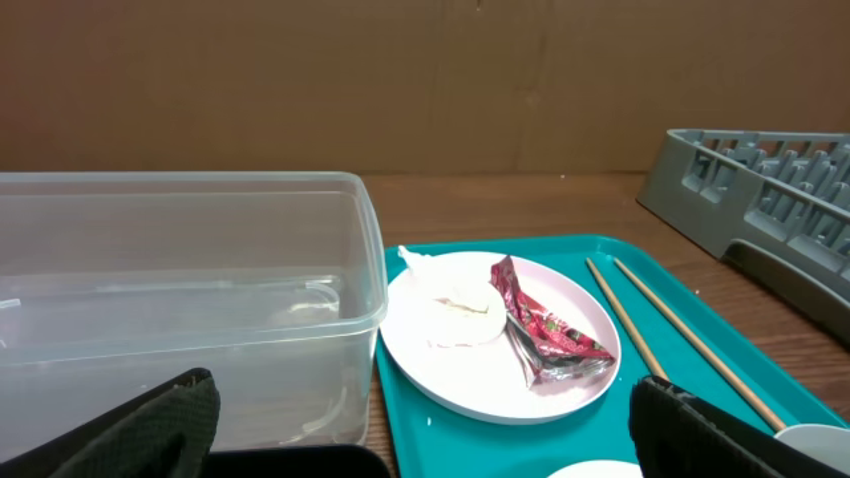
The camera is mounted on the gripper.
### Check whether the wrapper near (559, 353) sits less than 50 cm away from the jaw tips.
Yes.

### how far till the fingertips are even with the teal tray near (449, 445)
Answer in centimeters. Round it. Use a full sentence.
Along the gripper's pointing direction, the teal tray near (449, 445) lies ahead of the fingertips by 11 cm.

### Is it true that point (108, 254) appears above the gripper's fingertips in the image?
Yes.

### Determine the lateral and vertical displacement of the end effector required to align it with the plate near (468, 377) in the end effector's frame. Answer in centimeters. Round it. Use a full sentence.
In gripper coordinates, pointing the fingers straight at the plate near (468, 377) calls for a shift of 3 cm to the right and 15 cm down.

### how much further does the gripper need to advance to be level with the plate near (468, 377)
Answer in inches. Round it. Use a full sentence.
Along the gripper's pointing direction, the plate near (468, 377) lies ahead of the fingertips by 6 in.

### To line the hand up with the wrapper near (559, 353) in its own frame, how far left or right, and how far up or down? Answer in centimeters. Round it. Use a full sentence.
To line the gripper up with the wrapper near (559, 353) in its own frame, it should move 9 cm to the right and 13 cm down.

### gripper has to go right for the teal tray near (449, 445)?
Yes.

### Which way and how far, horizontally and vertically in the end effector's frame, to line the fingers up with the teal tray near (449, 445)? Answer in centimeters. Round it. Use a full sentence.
To line the gripper up with the teal tray near (449, 445) in its own frame, it should move 2 cm to the right and 16 cm down.

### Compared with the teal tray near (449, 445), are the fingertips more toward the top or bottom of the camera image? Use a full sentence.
The fingertips are nearer the top of the camera image than the teal tray near (449, 445).

